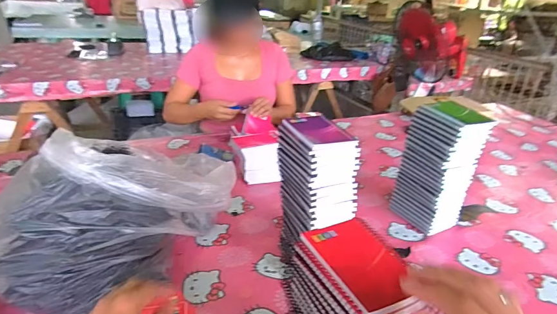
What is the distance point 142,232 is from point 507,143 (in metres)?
1.375

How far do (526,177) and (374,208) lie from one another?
595 millimetres

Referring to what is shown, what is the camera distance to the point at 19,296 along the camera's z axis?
576 mm

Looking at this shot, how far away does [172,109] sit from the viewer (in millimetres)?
1376

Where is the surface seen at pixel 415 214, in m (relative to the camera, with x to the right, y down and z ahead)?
(0.326, 0.137, 0.850)

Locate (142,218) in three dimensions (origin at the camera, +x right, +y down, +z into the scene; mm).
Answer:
(-237, 107, 659)

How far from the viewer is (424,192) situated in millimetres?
815

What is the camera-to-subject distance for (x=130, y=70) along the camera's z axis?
8.207ft

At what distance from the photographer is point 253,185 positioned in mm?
1023

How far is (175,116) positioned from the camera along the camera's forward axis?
137.7cm

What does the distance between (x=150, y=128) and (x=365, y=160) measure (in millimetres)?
1820

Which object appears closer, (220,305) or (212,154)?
(220,305)

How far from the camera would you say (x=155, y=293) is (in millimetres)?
441

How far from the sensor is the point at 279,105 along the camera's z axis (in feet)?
4.936

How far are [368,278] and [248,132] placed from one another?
0.878 m

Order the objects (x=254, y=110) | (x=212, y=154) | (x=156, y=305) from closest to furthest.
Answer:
(x=156, y=305) → (x=212, y=154) → (x=254, y=110)

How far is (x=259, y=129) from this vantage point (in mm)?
1210

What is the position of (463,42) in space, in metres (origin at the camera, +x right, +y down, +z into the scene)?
(1.062, -0.652, 2.053)

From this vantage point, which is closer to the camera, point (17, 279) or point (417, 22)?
point (17, 279)

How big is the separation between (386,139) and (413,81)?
129.6 centimetres

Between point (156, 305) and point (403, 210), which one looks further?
point (403, 210)

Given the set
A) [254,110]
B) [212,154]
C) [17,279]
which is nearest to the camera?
[17,279]

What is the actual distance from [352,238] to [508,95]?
1.922m
